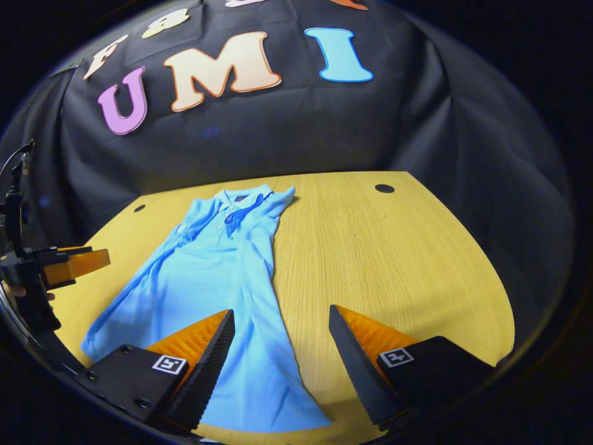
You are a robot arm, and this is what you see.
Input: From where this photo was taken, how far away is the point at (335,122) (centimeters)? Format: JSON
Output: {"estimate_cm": 53.3}
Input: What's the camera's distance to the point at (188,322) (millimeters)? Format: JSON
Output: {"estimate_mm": 210}
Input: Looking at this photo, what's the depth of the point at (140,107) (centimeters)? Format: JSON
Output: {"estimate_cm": 39.9}
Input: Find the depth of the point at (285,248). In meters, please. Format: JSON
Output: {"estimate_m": 0.334}
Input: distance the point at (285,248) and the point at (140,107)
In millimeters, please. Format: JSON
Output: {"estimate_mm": 715}
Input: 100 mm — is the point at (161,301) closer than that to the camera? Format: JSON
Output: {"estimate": false}
